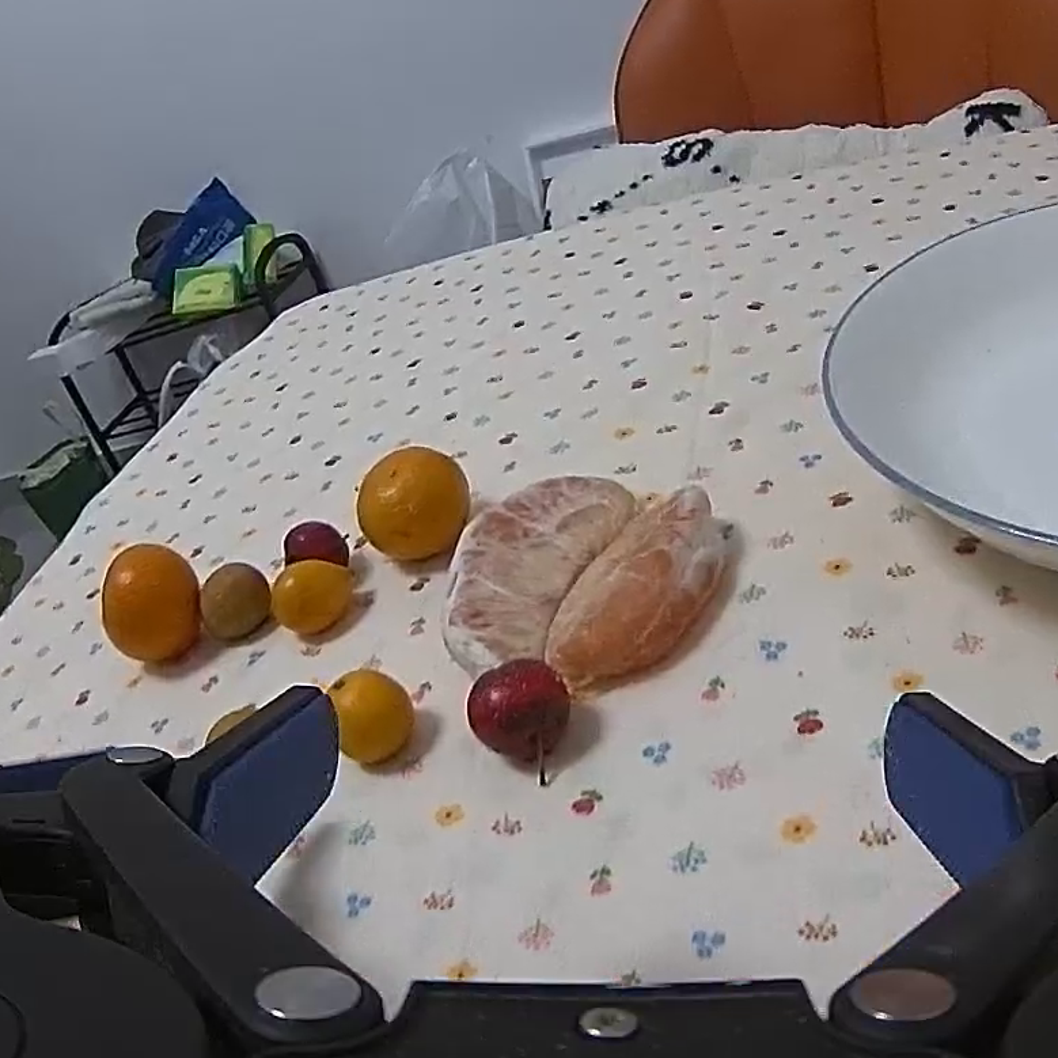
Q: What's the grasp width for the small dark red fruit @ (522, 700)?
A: roughly 2.6cm
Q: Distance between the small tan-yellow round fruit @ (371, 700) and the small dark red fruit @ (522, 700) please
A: They're about 4.7cm apart.
